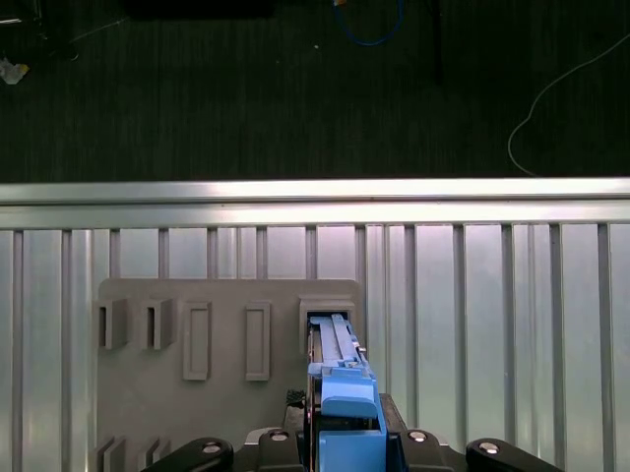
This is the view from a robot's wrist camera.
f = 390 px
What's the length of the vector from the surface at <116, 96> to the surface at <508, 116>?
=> 45.9 in
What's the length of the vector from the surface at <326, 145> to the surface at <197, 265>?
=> 35.1 in
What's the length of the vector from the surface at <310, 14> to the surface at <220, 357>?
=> 45.0 in
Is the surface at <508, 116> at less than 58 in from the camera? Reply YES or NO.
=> YES
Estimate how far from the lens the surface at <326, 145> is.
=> Somewhere near 44.9 in.
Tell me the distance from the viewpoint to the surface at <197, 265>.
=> It's roughly 12.3 in from the lens.
